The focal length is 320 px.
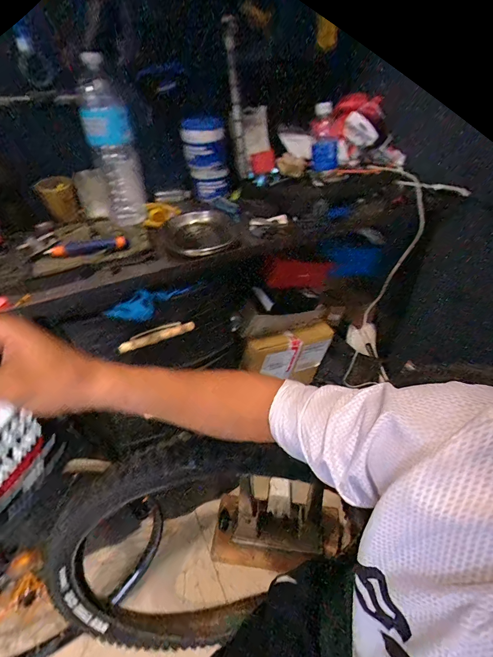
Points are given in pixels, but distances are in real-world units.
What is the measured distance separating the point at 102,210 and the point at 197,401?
0.607m

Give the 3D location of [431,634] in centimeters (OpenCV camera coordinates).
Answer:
(11.7, 19.4, 20.6)

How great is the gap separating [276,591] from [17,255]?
2.503 feet

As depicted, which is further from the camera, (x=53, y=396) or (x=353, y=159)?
(x=353, y=159)

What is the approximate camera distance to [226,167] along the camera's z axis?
82.7 cm

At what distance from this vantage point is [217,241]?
0.750 metres

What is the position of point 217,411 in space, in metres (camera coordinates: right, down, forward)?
(-0.035, 0.101, 0.393)

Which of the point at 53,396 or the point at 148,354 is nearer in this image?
the point at 53,396

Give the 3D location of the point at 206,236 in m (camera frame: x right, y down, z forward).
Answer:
(-0.092, -0.214, 0.753)

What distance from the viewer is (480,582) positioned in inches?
7.13

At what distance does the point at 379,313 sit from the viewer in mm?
977

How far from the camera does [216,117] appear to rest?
752 mm

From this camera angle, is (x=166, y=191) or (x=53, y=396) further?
(x=166, y=191)

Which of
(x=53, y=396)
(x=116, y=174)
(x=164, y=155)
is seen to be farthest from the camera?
(x=164, y=155)

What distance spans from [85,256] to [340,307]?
28.77 inches

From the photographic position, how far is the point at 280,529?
3.094 ft

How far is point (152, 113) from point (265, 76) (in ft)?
0.948

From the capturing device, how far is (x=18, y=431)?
0.932 feet

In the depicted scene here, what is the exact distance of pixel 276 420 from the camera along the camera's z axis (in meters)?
0.385

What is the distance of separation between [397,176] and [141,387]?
0.851 meters

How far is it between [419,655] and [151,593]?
38.49 inches

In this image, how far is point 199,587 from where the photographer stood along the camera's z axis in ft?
2.985

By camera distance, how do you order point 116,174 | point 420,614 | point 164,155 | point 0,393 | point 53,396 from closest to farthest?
point 420,614, point 0,393, point 53,396, point 116,174, point 164,155
